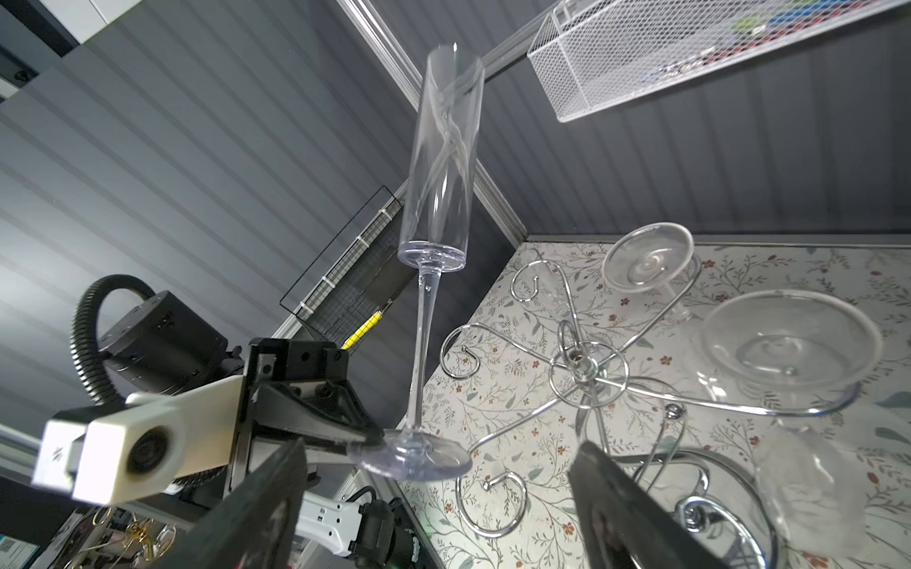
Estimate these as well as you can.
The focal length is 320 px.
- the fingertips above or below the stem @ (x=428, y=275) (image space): below
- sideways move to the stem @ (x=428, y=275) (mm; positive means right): -4
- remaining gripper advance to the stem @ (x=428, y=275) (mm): 116
